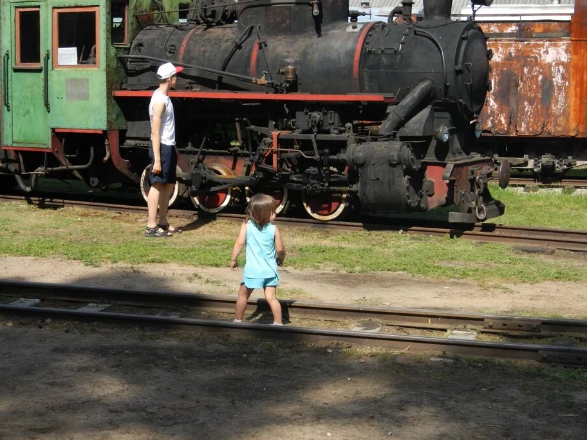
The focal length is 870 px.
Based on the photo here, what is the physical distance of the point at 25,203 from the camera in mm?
12441

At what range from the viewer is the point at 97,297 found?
714 centimetres

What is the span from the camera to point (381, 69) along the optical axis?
33.1 ft

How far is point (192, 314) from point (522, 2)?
22.8 m

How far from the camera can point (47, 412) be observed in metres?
4.81

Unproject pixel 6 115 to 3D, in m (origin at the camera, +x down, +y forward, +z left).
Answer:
(-1.44, 11.96, 3.97)

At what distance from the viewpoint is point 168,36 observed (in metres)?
11.3

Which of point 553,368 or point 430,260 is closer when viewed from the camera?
point 553,368

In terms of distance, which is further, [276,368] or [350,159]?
[350,159]

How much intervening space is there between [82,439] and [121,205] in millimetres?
7502

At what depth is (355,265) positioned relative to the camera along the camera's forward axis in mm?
8698

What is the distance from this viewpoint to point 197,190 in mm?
10894

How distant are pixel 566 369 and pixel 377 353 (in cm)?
121

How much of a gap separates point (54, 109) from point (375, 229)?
4598 millimetres

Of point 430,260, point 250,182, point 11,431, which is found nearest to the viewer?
point 11,431

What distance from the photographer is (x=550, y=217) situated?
37.8 feet

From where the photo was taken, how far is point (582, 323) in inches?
244

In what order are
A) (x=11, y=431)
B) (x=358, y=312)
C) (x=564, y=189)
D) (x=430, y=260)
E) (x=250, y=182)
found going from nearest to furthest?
(x=11, y=431) < (x=358, y=312) < (x=430, y=260) < (x=250, y=182) < (x=564, y=189)

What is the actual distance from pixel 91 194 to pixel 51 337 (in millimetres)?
7667

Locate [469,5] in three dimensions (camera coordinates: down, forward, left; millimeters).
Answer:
(-5770, 23329, -4731)

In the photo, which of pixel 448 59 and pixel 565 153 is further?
pixel 565 153

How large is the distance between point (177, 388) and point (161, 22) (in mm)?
7874

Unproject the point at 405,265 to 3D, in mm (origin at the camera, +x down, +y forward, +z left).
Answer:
(447, 8559, -1107)
